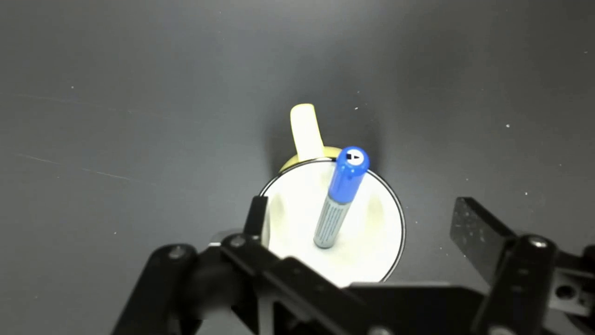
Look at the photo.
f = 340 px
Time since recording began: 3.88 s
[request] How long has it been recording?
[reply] It has been recording for 3.88 seconds.
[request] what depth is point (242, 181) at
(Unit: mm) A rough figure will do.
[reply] 296
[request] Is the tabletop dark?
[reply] Yes, the surface is dark grey.
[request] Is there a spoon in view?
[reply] No, there isn't.
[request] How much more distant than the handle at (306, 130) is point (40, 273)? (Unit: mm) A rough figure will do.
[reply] 113
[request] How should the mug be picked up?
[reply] Grip it by the handle and keep it upright so nothing falls out.
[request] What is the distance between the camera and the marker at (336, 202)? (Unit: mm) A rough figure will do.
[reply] 195
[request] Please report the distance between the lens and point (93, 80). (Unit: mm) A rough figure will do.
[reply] 284
